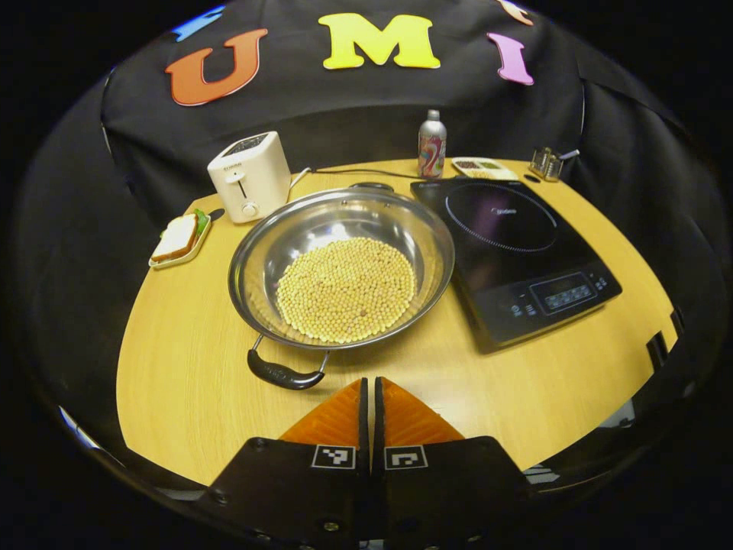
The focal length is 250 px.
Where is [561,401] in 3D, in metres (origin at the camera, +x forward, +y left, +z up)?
(0.166, -0.210, -0.156)

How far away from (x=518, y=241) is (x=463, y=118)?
24.12 inches

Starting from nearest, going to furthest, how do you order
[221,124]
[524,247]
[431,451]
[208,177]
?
[431,451], [524,247], [221,124], [208,177]

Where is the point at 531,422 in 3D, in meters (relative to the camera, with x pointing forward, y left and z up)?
(0.161, -0.165, -0.169)

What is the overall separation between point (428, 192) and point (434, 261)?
0.176 metres

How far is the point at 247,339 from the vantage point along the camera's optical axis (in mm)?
260

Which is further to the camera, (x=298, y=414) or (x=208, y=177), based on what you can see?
(x=208, y=177)

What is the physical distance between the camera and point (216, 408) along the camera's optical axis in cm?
19.5

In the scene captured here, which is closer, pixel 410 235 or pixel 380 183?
pixel 410 235

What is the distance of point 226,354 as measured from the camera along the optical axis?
24.6 cm

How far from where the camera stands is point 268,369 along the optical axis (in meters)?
0.157

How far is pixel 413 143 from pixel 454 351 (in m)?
0.680

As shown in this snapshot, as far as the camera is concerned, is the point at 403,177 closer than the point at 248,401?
No

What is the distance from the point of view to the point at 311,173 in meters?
0.578

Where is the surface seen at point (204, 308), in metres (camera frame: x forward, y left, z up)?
(0.296, 0.236, -0.053)

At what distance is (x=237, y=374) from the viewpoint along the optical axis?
0.227m

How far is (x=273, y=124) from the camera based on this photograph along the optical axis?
20.77 inches

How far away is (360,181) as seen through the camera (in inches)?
20.32

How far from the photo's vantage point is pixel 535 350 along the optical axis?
0.713 ft

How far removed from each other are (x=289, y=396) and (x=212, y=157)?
75.4 centimetres

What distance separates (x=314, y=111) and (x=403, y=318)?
2.150 feet

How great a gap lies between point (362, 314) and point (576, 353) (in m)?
0.276

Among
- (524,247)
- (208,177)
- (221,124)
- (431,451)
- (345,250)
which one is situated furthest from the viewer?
(208,177)
